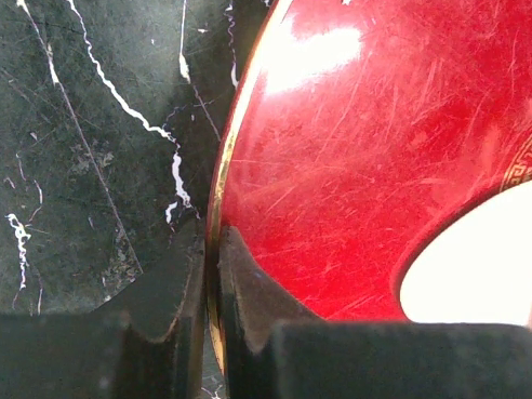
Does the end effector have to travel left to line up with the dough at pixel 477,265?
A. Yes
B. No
B. No
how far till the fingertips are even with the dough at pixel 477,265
9 mm.
